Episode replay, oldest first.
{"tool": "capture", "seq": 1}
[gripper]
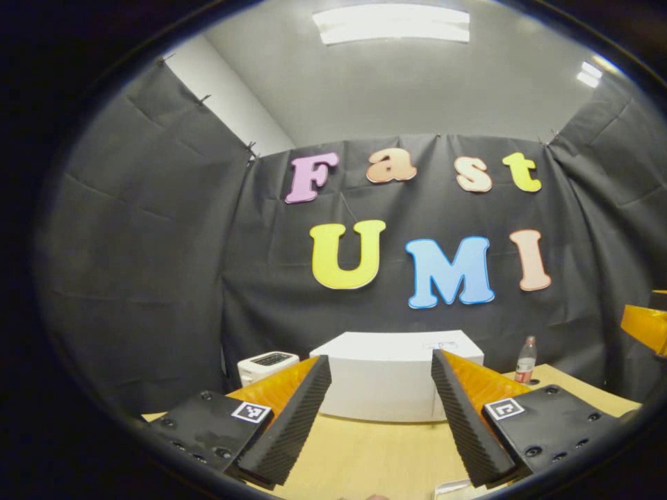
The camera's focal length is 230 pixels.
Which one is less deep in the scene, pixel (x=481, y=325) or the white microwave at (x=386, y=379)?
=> Should be the white microwave at (x=386, y=379).
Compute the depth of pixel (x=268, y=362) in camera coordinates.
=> About 64.5 centimeters from the camera.
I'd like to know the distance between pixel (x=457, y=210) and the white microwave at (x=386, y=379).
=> They're about 84.6 centimeters apart.
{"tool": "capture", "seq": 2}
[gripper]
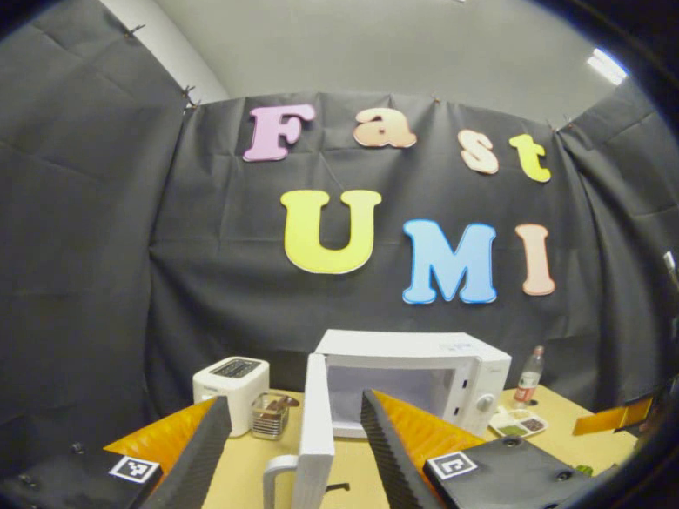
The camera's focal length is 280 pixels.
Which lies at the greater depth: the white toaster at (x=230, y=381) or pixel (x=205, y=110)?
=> Probably pixel (x=205, y=110).
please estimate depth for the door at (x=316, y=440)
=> 21.4 centimeters from the camera.
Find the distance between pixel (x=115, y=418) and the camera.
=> Its depth is about 53.2 centimeters.
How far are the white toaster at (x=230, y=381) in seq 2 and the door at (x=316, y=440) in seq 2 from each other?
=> That's roughly 38.4 centimeters.
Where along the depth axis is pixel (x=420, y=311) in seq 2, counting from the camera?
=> Roughly 90.0 centimeters.
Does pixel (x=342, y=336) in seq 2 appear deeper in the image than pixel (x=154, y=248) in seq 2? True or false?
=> false
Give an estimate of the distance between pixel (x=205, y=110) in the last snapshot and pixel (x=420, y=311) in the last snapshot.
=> The distance is about 139.0 centimeters.
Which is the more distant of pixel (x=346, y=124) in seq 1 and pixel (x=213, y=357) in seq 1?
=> Pixel (x=346, y=124) in seq 1 is farther.
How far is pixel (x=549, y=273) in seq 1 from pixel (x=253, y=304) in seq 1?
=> It comes to 140.3 centimeters.
